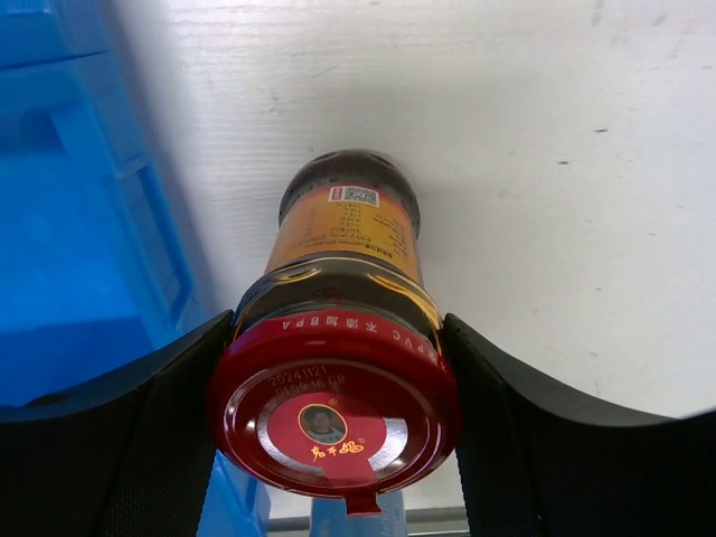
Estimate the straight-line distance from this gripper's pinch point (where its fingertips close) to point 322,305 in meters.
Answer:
0.041

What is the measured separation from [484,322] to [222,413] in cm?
20.1

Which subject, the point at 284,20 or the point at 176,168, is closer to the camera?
the point at 284,20

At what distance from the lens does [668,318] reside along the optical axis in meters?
0.278

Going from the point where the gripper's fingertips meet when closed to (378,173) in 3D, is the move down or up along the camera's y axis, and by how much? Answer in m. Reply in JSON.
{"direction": "up", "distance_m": 0.062}

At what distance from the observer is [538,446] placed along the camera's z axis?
0.068 meters

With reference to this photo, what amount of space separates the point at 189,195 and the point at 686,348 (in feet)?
1.075

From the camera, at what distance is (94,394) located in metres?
0.080

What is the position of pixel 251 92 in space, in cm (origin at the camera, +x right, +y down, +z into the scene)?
(-4.9, -8.4, 20.0)

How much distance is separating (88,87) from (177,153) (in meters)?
0.064

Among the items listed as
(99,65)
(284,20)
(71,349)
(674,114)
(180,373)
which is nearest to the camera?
(180,373)

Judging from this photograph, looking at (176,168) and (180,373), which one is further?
(176,168)

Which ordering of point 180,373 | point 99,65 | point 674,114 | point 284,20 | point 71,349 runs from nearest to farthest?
point 180,373
point 99,65
point 284,20
point 674,114
point 71,349

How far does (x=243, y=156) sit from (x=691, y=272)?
26.7 cm

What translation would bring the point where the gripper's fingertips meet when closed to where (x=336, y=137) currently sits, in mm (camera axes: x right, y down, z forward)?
(-4, -83, 62)

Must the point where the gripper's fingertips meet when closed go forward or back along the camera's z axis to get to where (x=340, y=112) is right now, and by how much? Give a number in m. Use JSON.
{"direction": "forward", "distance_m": 0.056}

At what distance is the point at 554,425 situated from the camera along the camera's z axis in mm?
63

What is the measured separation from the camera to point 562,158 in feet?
0.726

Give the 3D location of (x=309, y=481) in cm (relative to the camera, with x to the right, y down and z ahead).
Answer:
(-1.4, 5.7, 12.1)

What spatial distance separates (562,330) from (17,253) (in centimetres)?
32.2

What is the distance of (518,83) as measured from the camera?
20.2 cm

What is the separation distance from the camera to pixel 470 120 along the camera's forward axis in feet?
0.688

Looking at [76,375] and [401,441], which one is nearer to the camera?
[401,441]

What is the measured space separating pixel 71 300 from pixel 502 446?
25.6 centimetres

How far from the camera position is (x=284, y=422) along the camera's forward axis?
0.109 meters

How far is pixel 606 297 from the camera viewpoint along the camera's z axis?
0.877ft

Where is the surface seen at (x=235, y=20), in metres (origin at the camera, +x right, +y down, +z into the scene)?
(-0.052, -0.108, 0.185)
